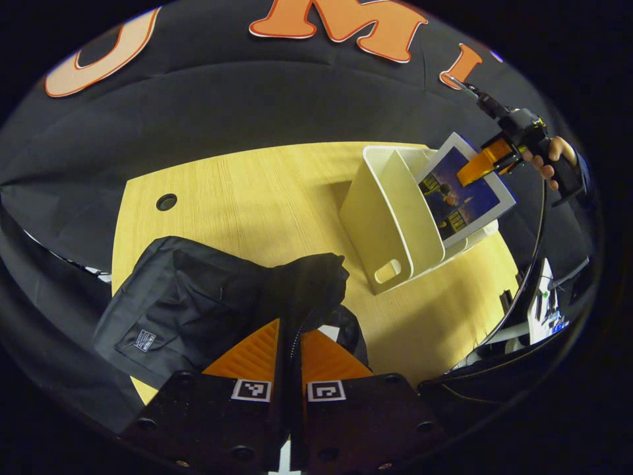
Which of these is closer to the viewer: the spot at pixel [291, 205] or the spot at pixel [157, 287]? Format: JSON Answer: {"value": "spot at pixel [157, 287]"}
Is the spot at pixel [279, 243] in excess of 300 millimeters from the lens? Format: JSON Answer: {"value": true}
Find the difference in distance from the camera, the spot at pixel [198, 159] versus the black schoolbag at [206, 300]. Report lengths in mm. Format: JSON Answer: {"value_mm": 188}
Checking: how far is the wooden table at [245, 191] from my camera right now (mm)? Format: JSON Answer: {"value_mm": 470}
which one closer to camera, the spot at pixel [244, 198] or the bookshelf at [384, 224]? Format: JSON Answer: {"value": "bookshelf at [384, 224]"}
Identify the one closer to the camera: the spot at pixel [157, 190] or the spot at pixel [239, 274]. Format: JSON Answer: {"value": "spot at pixel [239, 274]"}
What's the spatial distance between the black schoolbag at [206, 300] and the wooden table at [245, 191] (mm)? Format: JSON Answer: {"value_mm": 301}
